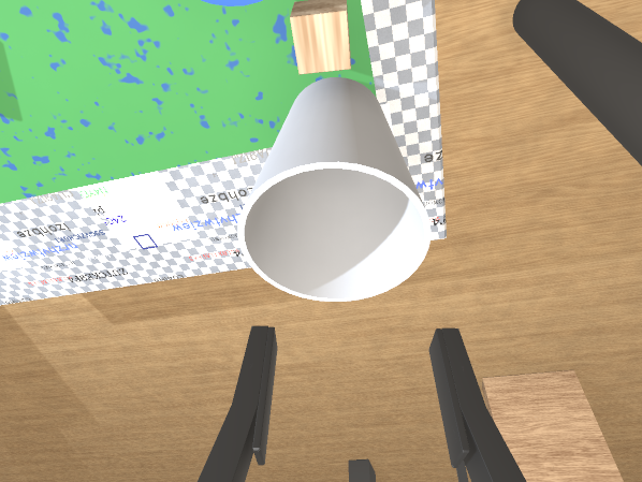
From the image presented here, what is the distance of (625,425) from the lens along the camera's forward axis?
2009mm

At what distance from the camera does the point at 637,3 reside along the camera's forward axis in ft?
2.398

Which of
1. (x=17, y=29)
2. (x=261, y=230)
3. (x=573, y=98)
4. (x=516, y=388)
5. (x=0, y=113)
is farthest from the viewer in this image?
(x=516, y=388)

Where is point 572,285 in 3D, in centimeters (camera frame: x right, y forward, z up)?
(80.6, 127.6, -14.1)

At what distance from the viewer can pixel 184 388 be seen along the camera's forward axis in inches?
73.88

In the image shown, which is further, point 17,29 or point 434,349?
point 17,29

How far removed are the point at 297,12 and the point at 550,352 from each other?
172.2 centimetres

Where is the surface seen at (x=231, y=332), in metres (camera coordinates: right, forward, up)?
(-0.341, 1.535, -0.348)

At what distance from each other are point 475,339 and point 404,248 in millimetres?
1463

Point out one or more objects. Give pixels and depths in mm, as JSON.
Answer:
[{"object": "block", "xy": [321, 34], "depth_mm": 204}, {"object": "cup", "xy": [335, 208], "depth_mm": 256}]

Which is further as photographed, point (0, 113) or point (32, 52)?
point (0, 113)

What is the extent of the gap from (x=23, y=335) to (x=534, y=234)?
6.162 ft

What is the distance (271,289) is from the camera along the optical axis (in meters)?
1.346

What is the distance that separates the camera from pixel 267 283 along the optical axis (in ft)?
4.353

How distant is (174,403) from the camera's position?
1.995 meters

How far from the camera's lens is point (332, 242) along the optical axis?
0.786 ft

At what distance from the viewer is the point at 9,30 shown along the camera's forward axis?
0.235 meters

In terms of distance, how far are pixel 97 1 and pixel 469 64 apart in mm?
765
